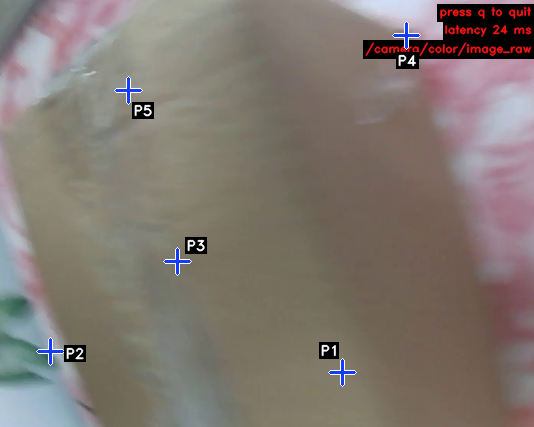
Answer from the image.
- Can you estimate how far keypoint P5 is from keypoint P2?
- 51.2 cm
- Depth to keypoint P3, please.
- 14.7 cm
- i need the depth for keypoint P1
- 12.6 cm
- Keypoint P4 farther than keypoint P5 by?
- 10.8 cm
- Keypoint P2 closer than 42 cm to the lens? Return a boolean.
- false
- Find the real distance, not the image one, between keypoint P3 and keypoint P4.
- 18.2 cm
